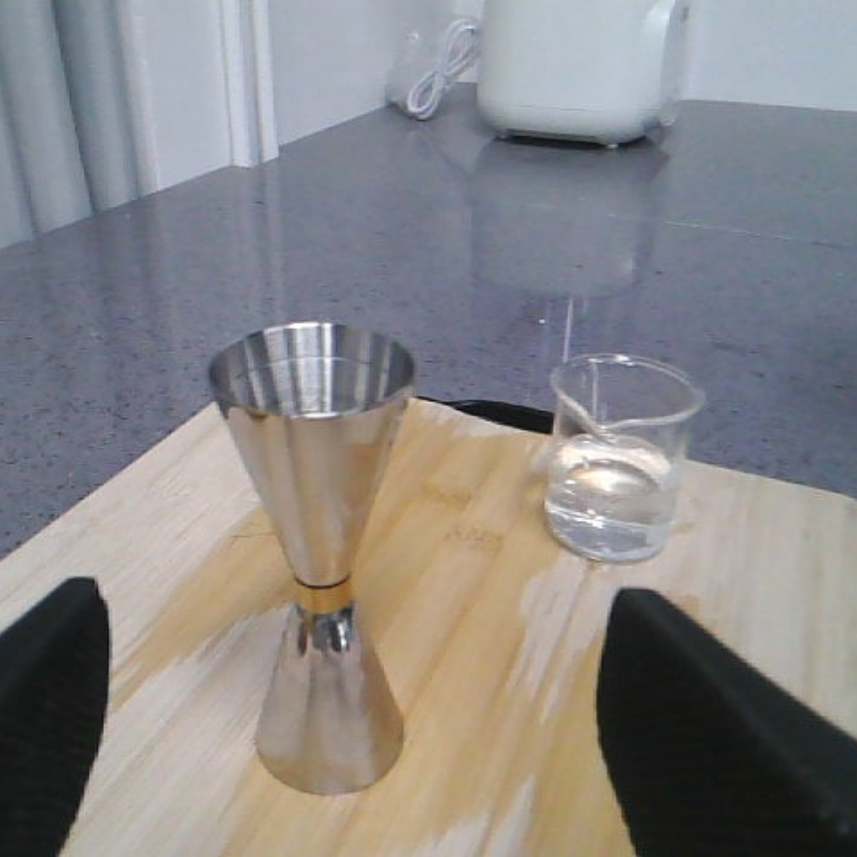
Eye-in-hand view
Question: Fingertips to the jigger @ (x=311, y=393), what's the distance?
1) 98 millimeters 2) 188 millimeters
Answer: 1)

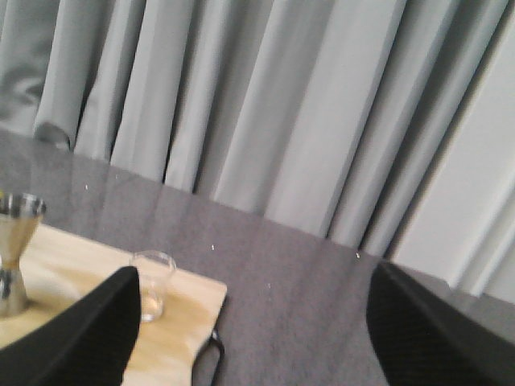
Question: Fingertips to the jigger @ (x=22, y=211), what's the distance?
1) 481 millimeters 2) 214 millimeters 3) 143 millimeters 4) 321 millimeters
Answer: 4)

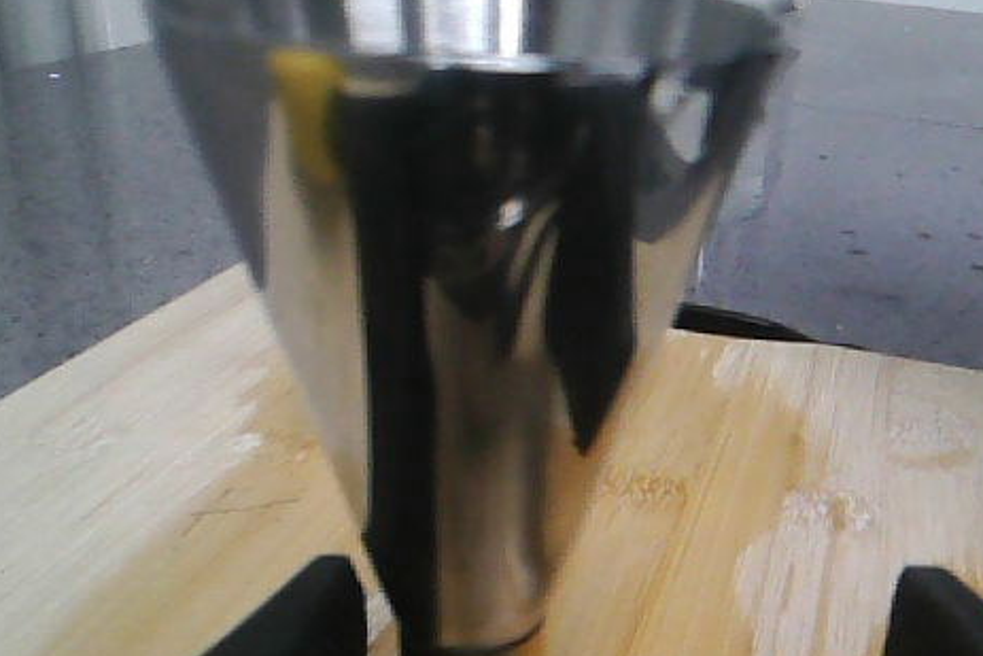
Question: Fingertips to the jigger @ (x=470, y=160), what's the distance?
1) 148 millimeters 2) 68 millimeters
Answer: 2)

